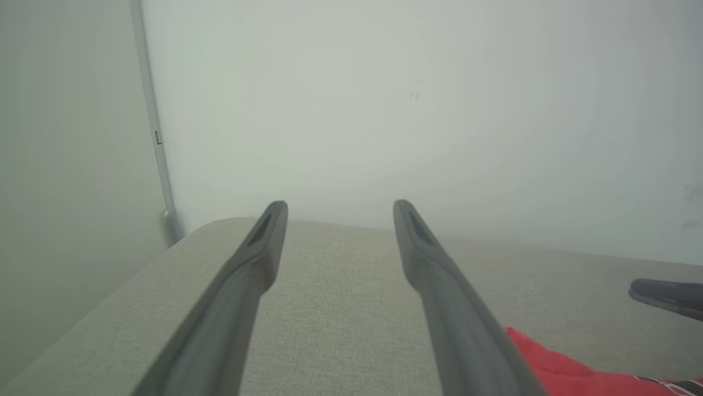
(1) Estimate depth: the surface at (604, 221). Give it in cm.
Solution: about 65.3 centimetres
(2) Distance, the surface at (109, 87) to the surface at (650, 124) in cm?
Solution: about 119.6 centimetres
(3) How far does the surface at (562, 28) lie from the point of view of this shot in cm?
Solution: about 53.6 centimetres
